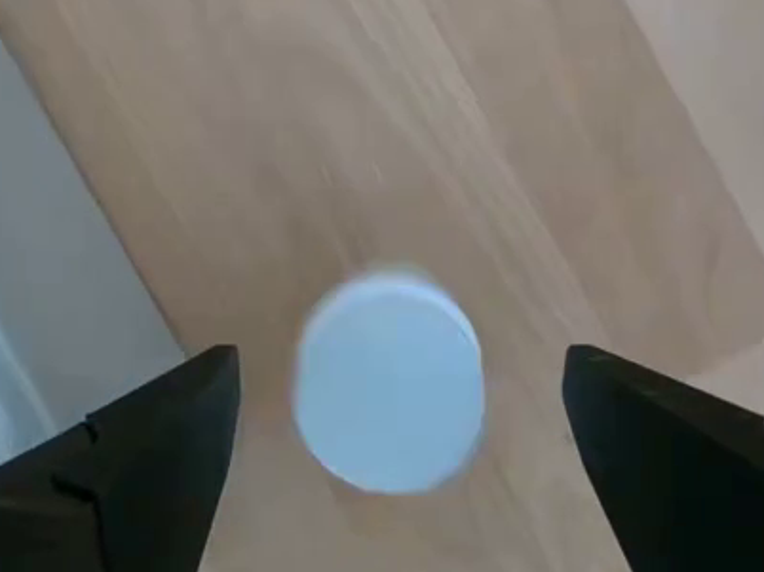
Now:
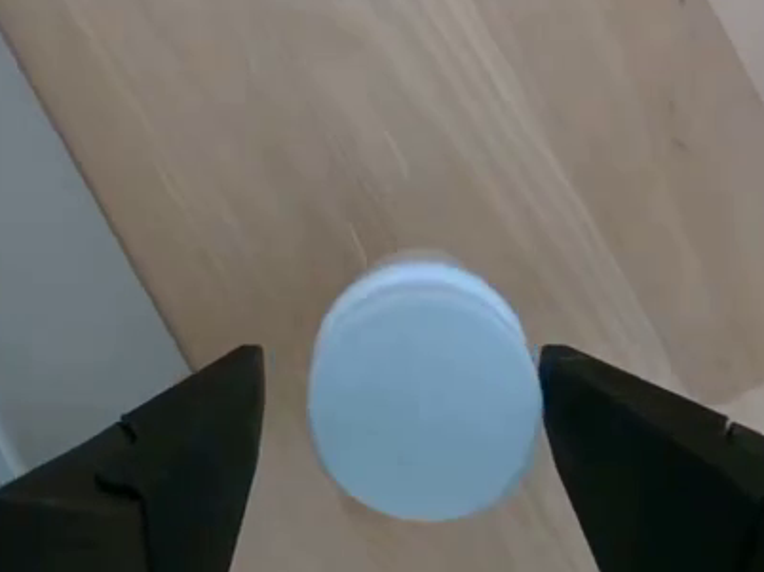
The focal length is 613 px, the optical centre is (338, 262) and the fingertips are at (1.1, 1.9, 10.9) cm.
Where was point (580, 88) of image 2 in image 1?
[537, 116]
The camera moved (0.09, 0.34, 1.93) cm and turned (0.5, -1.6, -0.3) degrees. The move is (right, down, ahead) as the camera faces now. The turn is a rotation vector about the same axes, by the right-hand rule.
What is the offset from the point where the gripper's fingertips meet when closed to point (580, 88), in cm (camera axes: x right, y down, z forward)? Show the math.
Same point in image 1: (537, 116)
Lens distortion: small
Corrected for the turn = (537, 116) rotated by (-0.5, 1.6, 0.3) degrees = (556, 121)
Shift in y = 121 - 88 = 33 px
Pixels from centre = 121 - 262 = -141 px
Depth = (focal length * move down - pixels from centre * move ahead) / shift = (613 * 0.34 - (-141) * 1.93) / 33 = (208.42 - (-272.13)) / 33 = 480.55 / 33 = 14.6 cm
Right of the camera = (x - centre x) * depth / focal length = (580 - 338) * 14.6 / 613 = 5.8 cm
Down from the camera = (y - centre y) * depth / focal length = (88 - 262) * 14.6 / 613 = -4.1 cm
From the fingertips = (right, down, depth) - fingertips = (5.8, -4.1, 14.6) - (1.1, 1.9, 10.9) = (4.7, -6.0, 3.7) cm
Would closing now pinch that exact spot? no
